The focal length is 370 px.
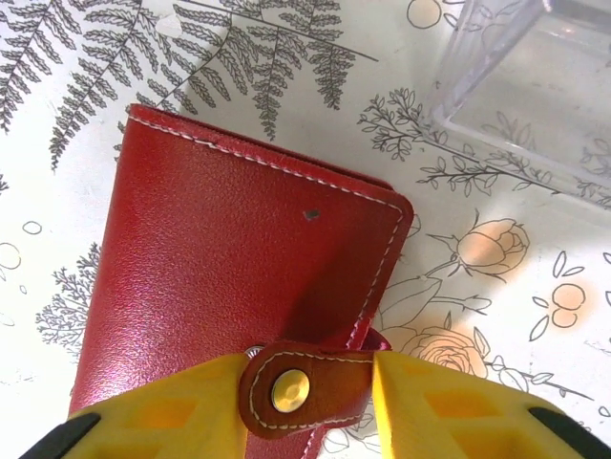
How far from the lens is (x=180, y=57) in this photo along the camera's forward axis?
4.04 inches

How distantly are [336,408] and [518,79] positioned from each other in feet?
0.305

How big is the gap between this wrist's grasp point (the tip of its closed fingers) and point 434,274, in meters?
0.044

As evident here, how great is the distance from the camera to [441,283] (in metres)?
0.108

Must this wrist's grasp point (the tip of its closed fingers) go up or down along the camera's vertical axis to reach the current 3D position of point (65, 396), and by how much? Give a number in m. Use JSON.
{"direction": "down", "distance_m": 0.022}

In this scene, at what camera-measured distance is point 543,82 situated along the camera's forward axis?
9.5 centimetres

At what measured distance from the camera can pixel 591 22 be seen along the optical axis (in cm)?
9.1

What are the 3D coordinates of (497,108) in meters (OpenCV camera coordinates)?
(0.050, -0.032, 0.097)

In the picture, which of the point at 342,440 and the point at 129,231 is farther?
the point at 342,440

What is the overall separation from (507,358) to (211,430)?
9.0cm

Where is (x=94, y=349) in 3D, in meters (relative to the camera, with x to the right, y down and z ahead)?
(-0.057, 0.032, 0.099)

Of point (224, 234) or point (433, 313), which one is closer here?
point (224, 234)

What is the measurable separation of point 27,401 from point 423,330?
13.8 centimetres

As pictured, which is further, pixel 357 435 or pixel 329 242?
pixel 357 435

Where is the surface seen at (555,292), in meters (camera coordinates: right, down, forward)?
(0.070, 0.018, 0.105)

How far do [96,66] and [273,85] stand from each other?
5.1 cm

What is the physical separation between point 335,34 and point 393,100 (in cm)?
2.3

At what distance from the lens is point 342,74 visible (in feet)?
0.326

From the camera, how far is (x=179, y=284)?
0.302 ft

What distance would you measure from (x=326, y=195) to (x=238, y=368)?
4.3 cm

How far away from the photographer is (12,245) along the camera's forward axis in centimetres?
11.9

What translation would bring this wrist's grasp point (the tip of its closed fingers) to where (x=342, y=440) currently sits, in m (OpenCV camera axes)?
(0.010, 0.033, 0.027)

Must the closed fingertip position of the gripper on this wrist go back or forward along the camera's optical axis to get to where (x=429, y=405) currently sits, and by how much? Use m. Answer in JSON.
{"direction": "back", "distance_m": 0.028}

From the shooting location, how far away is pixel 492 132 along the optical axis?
0.098 meters

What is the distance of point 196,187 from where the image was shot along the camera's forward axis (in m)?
0.087
